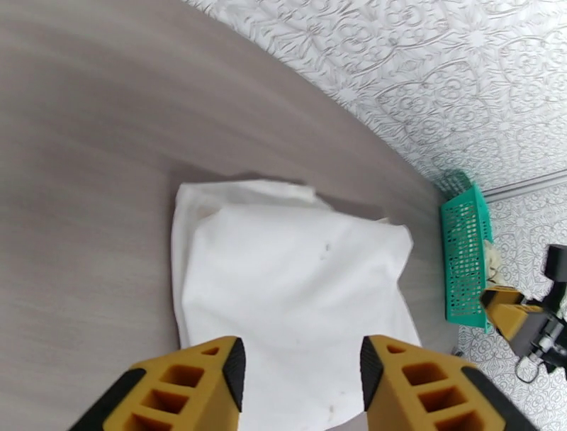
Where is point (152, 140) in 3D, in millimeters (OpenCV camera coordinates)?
(-97, -48, 186)

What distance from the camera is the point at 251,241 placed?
8.51 inches

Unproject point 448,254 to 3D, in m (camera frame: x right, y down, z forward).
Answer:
(0.359, 0.101, 0.614)

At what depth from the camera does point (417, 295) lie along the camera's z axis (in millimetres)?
503

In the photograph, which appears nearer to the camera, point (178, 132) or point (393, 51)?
point (178, 132)

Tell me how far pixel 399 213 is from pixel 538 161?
1.448 feet

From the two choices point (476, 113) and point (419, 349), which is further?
point (476, 113)

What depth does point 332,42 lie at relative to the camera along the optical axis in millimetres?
299

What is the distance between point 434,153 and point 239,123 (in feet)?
1.427

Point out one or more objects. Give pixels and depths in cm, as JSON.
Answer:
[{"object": "T-shirt", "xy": [291, 277], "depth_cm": 23.9}]

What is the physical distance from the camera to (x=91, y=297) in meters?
0.133

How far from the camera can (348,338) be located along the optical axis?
26.6cm

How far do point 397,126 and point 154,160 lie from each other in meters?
0.396

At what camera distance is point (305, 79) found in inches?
14.05

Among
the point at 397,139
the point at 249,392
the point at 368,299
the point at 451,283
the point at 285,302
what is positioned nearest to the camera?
the point at 249,392

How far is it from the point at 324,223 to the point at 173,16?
24.6 cm

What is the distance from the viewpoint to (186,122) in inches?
8.30

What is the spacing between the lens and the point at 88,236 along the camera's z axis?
0.140 meters
